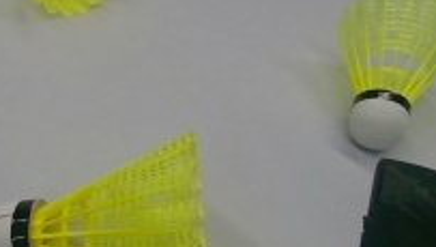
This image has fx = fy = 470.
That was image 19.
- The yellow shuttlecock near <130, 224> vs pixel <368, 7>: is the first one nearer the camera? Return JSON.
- {"answer": true}
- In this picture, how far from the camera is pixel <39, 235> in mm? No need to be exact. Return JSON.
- {"answer_mm": 143}
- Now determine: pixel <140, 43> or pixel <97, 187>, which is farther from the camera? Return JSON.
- {"answer": "pixel <140, 43>"}
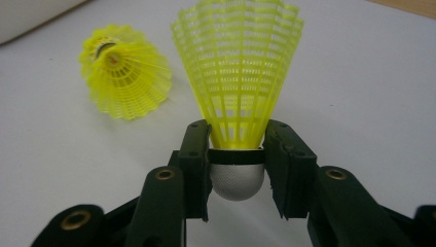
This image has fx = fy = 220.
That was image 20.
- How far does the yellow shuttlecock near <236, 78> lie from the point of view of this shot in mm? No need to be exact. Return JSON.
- {"answer_mm": 92}
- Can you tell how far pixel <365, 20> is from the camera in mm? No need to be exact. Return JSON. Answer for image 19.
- {"answer_mm": 266}
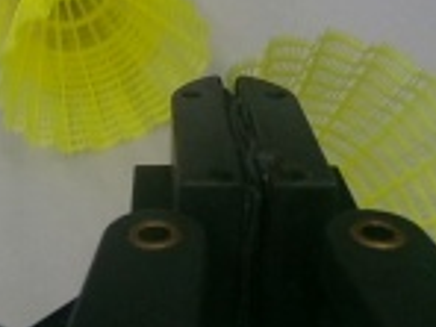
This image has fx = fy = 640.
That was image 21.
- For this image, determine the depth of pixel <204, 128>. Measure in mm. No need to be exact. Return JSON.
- {"answer_mm": 102}
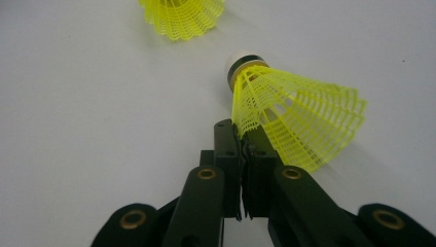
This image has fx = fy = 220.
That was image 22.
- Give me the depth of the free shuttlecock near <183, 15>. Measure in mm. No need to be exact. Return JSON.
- {"answer_mm": 186}
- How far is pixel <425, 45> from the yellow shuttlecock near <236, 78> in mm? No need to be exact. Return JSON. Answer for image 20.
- {"answer_mm": 233}
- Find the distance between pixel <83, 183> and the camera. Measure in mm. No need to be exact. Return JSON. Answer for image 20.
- {"answer_mm": 164}
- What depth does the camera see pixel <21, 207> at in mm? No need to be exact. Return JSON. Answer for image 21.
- {"answer_mm": 196}
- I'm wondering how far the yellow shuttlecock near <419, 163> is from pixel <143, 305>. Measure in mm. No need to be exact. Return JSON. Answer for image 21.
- {"answer_mm": 159}
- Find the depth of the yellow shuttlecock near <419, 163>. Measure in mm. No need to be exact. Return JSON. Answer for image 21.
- {"answer_mm": 205}
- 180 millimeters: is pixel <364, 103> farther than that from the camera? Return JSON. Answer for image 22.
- {"answer": false}
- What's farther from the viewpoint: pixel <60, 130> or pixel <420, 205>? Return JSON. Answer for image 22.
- {"answer": "pixel <60, 130>"}
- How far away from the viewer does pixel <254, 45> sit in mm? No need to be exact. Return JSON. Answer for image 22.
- {"answer_mm": 172}
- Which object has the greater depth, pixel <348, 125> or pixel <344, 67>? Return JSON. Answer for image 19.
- {"answer": "pixel <344, 67>"}
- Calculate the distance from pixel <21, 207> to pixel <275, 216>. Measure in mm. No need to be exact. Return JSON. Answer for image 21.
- {"answer_mm": 132}
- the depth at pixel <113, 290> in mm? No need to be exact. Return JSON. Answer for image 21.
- {"answer_mm": 65}
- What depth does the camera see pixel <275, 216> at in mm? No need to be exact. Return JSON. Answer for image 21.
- {"answer_mm": 83}
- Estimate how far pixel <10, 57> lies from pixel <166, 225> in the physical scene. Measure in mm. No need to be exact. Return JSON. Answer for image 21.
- {"answer_mm": 126}
